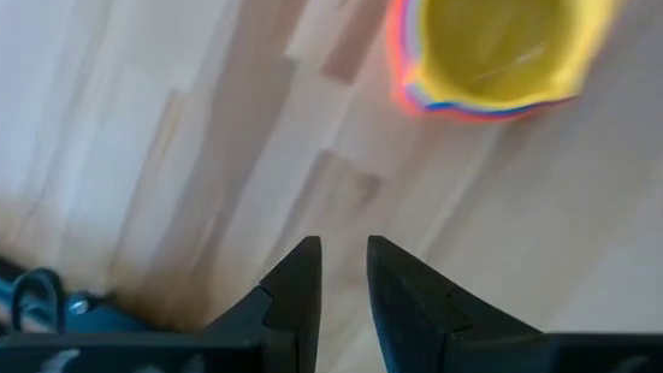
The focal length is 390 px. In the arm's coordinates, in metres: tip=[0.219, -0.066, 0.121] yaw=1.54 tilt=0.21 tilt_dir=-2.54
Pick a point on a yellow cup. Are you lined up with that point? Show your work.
Yellow cup: pixel (516, 21)
Going straight down, the gripper lands at: (356, 179)
Error right in the image ~ 0.075 m
Error up in the image ~ 0.083 m
Image right, in the arm's axes = (cos(yaw), sin(yaw)) = (cos(1.54), sin(1.54)) = (0.031, 1.000)
Image up, in the arm's axes = (-sin(yaw), cos(yaw)) = (-1.000, 0.031)
Move = error right * image right + error up * image up = 0.075 * (0.031, 1.000) + 0.083 * (-1.000, 0.031) = (-0.081, 0.078) m
Target = tip + move = (0.219, -0.066) + (-0.081, 0.078) = (0.138, 0.012) m
Length of the move = sqrt((-0.081)**2 + 0.078**2) = 0.112 m
Lined up (within 0.02 m)? 0.112 >= 0.02, so no
